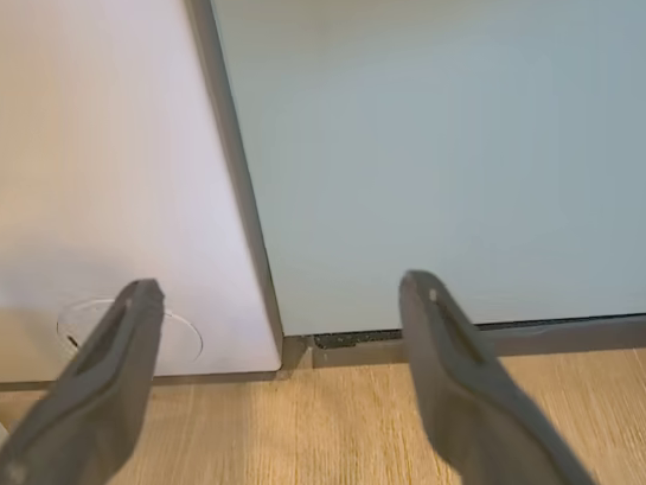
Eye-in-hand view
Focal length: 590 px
**Which one is less deep in the scene, the surface at (8, 404) or the surface at (504, 178)?
Options: the surface at (504, 178) | the surface at (8, 404)**
the surface at (504, 178)

**What distance separates the surface at (602, 440) from the camera?
Options: 46.2 cm | 28.0 cm**
46.2 cm

**How far away from the viewer does the surface at (65, 82) sit?
Options: 17.2 cm | 27.2 cm**
27.2 cm

**Determine whether the surface at (557, 91) is positioned farther from the camera than the surface at (172, 465).
Options: Yes | No**
No

**What's the distance from my viewpoint to the surface at (217, 384)?
Options: 51.5 cm | 28.9 cm | 16.2 cm | 91.8 cm**
51.5 cm

**how far is the surface at (557, 91) from the surface at (504, 178) in real life
Options: 5.8 cm | 9.5 cm | 3.5 cm | 15.5 cm**
5.8 cm

